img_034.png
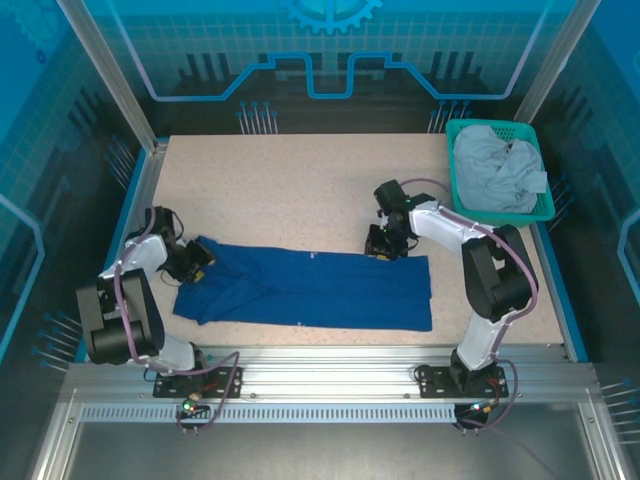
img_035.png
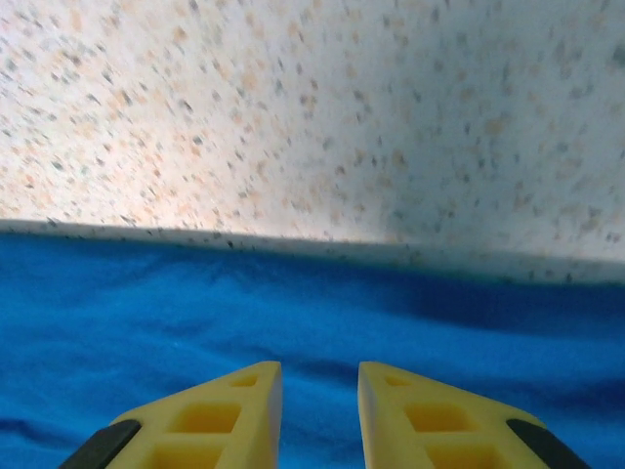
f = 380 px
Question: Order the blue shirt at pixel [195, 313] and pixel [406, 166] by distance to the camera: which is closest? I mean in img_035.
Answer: Pixel [406, 166].

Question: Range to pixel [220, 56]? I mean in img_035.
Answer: Approx. 10.7 centimeters.

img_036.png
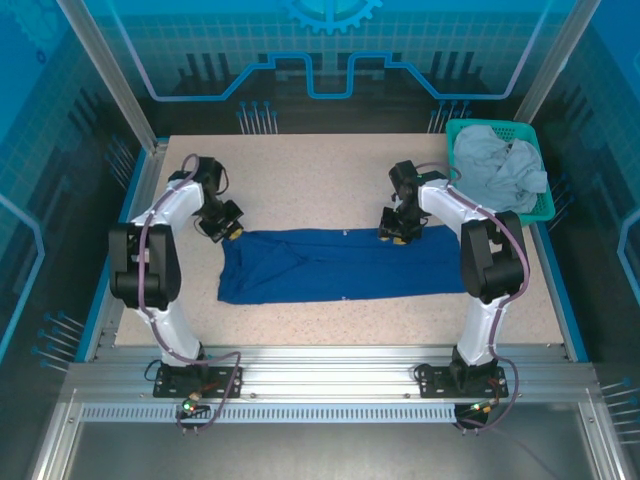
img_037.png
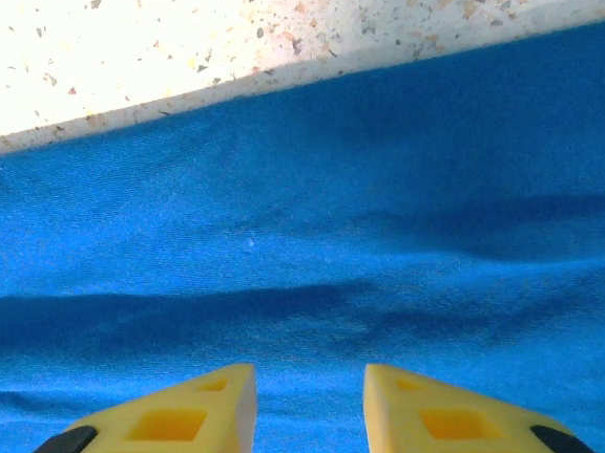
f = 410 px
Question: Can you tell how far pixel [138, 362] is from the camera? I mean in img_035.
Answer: Approx. 14.9 centimeters.

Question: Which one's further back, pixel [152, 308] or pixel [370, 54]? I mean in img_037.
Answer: Pixel [152, 308].

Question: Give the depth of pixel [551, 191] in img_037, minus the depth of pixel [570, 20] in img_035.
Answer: 2.0 centimeters.

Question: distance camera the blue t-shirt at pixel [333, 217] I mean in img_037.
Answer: Approx. 11.5 centimeters.

